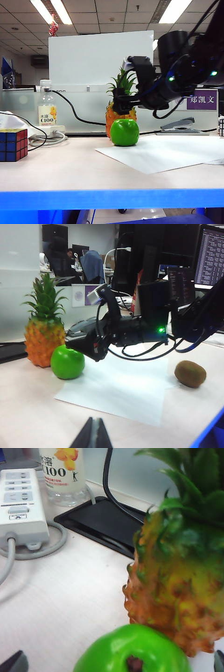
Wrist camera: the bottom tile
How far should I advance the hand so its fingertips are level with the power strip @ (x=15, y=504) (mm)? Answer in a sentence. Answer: The fingertips would come level with the power strip @ (x=15, y=504) after a forward move of 226 mm.
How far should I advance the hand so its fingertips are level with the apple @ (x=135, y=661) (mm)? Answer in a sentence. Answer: The fingertips would come level with the apple @ (x=135, y=661) after a forward move of 20 mm.
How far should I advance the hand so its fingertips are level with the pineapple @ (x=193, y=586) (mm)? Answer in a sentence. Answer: The fingertips would come level with the pineapple @ (x=193, y=586) after a forward move of 55 mm.
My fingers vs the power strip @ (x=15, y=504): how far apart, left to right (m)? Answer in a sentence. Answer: The side-to-side move that centers the gripper on the power strip @ (x=15, y=504) is 0.152 m to the left.
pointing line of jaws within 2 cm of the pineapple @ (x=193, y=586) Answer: nope
